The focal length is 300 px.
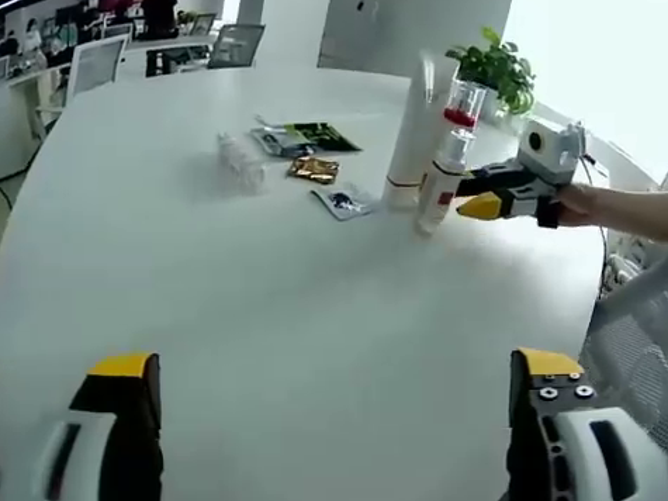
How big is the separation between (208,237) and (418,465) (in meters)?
0.257

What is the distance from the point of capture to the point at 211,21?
270.6 cm

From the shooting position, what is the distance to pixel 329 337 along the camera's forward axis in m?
0.215

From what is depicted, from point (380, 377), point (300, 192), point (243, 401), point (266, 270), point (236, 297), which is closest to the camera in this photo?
point (243, 401)

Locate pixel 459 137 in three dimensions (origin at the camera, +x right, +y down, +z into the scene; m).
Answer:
(0.120, -0.106, 0.251)

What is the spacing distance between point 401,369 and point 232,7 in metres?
7.015

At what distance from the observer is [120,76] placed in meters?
1.398

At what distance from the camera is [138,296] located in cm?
20.1

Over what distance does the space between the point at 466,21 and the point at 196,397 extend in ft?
9.915

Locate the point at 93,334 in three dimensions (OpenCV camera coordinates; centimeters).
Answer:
(-18.3, 7.0, 16.5)

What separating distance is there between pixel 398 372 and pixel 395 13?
3.408 m

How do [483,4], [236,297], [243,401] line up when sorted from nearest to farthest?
[243,401] < [236,297] < [483,4]

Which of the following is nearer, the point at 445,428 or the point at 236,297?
the point at 445,428

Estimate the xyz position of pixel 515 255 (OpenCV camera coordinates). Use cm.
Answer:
(23.1, 1.1, 32.8)

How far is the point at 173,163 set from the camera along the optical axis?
0.348 metres

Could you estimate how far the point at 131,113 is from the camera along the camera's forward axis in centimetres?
46.6

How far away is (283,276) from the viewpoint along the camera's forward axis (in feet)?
0.815

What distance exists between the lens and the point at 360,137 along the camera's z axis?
512mm

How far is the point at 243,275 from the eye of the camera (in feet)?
0.794

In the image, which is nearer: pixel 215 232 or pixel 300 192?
pixel 215 232

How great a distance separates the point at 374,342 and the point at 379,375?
0.090 ft

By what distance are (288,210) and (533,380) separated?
28.0cm

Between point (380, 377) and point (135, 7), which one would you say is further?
point (135, 7)
